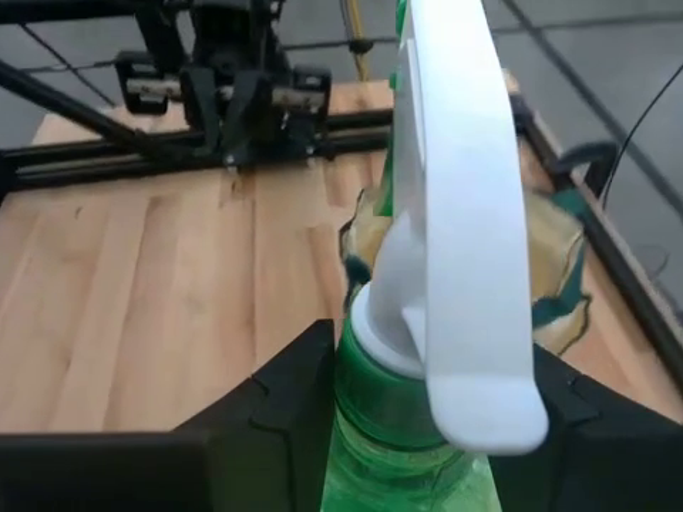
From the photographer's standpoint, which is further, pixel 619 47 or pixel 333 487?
pixel 619 47

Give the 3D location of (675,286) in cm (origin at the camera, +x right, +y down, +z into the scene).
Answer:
(112.3, 10.3, 149.4)

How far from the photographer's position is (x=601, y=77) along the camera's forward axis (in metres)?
2.360

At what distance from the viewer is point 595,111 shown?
2168mm

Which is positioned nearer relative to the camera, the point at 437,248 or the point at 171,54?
the point at 437,248

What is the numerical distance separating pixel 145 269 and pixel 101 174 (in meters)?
0.192

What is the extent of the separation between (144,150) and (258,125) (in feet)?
0.920

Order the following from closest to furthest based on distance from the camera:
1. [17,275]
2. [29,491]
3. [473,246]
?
[29,491]
[473,246]
[17,275]

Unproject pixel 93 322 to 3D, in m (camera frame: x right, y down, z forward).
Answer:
(-0.263, 0.070, 0.495)

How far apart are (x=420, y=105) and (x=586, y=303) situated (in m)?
0.324

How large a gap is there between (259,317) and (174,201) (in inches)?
8.92

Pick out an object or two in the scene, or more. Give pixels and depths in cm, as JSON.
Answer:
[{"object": "bag", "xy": [554, 278], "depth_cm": 33.6}]

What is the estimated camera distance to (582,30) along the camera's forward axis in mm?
2699

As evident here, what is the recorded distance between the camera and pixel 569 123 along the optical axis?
212.0cm

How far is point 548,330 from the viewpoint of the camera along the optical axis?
12.65 inches

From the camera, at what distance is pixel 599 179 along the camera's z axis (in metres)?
0.611

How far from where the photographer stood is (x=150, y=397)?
1.434ft

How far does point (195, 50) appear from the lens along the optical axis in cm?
39.7
